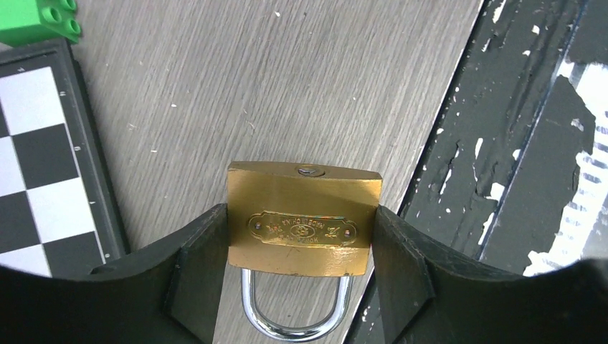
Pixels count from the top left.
Query: Please tell me the depth of point (37, 101) as seen from the camera.
Result: 193 millimeters
Query: i need the depth for point (357, 240)
Result: 137 millimeters
Query: How far into the scene is point (228, 64), counting from the camera?
Result: 211 millimeters
Query: What's the distance from my viewpoint to point (144, 137)?
Result: 214 millimeters
